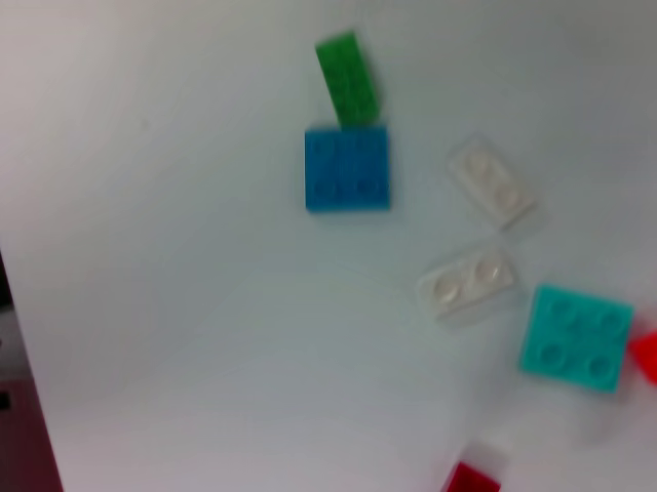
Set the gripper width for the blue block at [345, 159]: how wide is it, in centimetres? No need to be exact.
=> 3 centimetres
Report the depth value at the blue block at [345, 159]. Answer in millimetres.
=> 229 millimetres
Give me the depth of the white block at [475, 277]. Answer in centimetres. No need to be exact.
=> 22 centimetres
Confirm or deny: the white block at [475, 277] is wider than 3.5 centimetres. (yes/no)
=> no
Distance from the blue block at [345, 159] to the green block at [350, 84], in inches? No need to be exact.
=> 1 inch
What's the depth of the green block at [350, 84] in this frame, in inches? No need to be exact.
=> 9 inches
